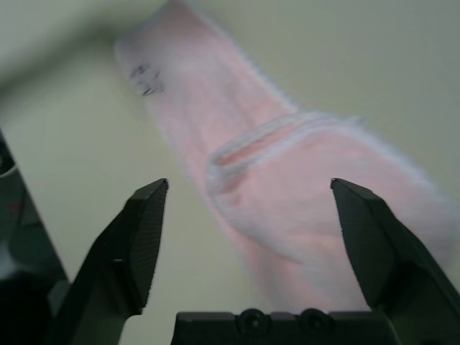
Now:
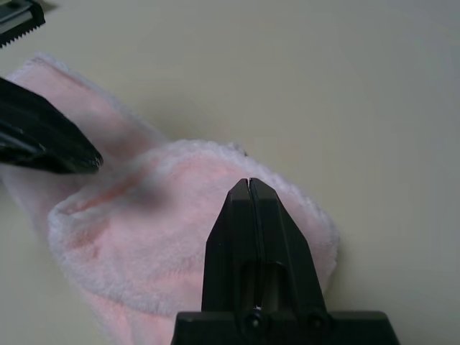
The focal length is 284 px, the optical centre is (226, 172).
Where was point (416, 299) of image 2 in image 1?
out of view
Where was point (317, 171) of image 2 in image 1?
[445, 144]
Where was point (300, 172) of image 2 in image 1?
[426, 143]
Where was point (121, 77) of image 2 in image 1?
[247, 19]
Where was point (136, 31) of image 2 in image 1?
out of view
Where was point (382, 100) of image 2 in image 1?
out of view
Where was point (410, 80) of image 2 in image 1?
out of view
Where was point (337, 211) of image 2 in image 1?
[459, 187]
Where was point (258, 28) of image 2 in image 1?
out of view
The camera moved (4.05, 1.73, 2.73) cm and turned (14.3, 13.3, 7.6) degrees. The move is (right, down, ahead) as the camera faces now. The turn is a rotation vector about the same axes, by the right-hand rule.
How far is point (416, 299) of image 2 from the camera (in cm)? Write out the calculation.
In image 1: out of view, so can't triangulate
Estimated depth ≈ 16.1 cm
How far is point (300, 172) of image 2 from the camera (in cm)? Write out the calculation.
In image 1: (426, 143)
Lens distortion: small
With the camera's turn undone = (426, 143) rotated by (-14.3, -13.3, -7.6) degrees = (339, 194)
Disparity in x = 339 − 300 = 39 px
Pixels from centre = 339 − 226 = 113 px
Depth = (focal length × move right − pixels from centre × move ahead) ÷ disparity = (284 × 4.05 − 113 × 2.73) ÷ 39 = (1150.2 − 308.49) ÷ 39 = 841.71 ÷ 39 = 21.6 cm
